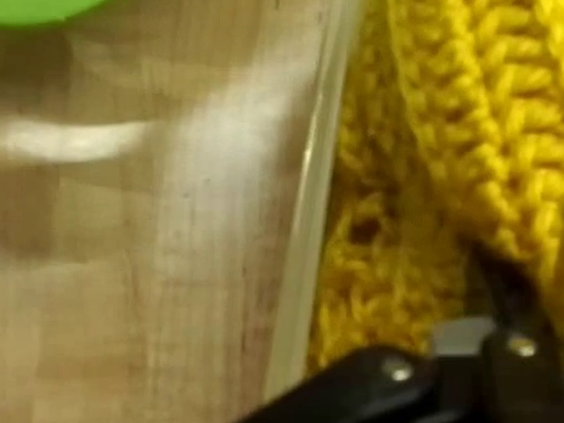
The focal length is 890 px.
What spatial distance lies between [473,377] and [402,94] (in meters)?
0.05

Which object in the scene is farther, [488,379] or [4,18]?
[4,18]

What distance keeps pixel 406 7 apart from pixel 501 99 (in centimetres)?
2.8

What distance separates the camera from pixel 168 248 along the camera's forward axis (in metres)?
0.24

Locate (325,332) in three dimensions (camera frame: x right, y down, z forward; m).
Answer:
(0.008, 0.023, 0.170)

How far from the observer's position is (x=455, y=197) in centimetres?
14.5

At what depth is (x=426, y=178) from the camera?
157 millimetres

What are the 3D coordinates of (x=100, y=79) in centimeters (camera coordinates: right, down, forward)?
(-5.0, -3.7, 25.4)

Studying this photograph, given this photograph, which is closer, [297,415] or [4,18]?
[297,415]

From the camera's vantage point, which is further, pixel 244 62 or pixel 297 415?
pixel 244 62

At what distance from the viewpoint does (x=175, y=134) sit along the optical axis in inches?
9.93

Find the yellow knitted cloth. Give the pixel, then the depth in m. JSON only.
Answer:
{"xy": [528, 50], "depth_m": 0.145}

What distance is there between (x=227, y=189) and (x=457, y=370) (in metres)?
0.13

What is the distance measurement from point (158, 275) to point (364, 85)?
9.3cm

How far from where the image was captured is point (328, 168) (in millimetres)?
179

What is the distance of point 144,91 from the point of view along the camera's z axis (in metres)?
0.26

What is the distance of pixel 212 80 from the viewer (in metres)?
0.26

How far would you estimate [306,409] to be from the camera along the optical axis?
11.1cm
